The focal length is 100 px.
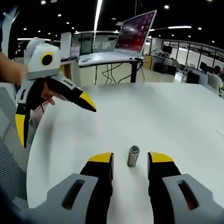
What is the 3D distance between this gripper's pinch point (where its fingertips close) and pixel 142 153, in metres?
0.074

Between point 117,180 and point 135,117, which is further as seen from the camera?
point 135,117

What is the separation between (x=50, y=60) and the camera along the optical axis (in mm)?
143

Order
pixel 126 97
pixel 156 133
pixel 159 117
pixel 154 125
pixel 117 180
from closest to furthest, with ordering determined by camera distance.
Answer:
pixel 117 180, pixel 156 133, pixel 154 125, pixel 159 117, pixel 126 97

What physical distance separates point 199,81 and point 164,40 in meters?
3.501

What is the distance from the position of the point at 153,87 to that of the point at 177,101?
0.517ft

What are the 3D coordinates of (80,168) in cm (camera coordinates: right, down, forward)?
(-6.3, 10.5, 15.8)

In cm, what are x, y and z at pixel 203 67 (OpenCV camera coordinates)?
(426.2, -214.8, 281.8)

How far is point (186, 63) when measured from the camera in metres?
3.671

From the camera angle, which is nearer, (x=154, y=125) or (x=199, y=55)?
(x=154, y=125)

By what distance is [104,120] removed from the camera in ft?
0.883

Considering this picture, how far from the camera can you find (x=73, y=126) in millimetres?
251

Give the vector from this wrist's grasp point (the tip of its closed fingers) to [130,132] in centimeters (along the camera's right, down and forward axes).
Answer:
(2.2, -1.0, 10.9)

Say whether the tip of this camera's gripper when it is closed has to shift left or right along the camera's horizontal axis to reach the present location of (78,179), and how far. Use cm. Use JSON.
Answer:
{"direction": "left", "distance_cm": 5.1}

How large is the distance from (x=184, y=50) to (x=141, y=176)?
641.7 centimetres

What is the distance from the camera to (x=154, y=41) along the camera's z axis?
4.453 metres

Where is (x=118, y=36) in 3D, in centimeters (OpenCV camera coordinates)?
(2.4, -50.7, 52.7)

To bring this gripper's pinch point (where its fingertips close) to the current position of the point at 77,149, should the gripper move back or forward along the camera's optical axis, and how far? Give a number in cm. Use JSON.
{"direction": "forward", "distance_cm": 6.8}

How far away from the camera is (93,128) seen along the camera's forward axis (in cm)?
24.6

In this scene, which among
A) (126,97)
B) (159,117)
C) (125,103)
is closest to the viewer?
(159,117)

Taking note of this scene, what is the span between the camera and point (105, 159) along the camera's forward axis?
0.305 ft

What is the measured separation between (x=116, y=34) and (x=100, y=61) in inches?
228.85

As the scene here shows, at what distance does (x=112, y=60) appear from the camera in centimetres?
33.1

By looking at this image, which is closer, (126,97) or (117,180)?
(117,180)

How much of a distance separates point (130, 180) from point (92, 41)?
19.674 ft

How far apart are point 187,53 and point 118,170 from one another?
6299mm

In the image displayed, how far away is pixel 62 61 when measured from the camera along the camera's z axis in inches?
61.51
